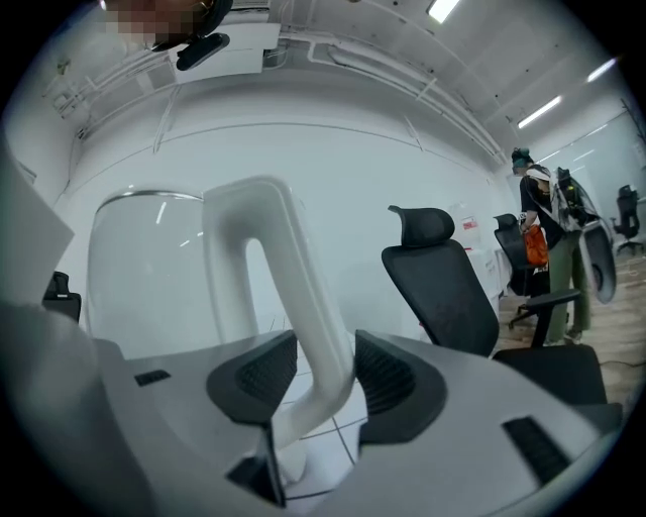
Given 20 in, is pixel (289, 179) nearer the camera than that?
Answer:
No.
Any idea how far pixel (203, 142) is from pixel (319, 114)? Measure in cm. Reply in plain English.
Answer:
From pixel (203, 142) to pixel (319, 114) it is 97.2 cm.
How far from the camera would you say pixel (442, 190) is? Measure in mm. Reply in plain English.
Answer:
The camera is separated from pixel (442, 190) by 1277 mm.
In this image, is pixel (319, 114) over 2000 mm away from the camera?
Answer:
No.
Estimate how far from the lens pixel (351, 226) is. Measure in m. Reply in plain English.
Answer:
From the viewpoint of this photo, pixel (351, 226) is 0.900 m away.
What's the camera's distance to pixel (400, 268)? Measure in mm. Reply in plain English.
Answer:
The z-distance from the camera to pixel (400, 268) is 381 mm.
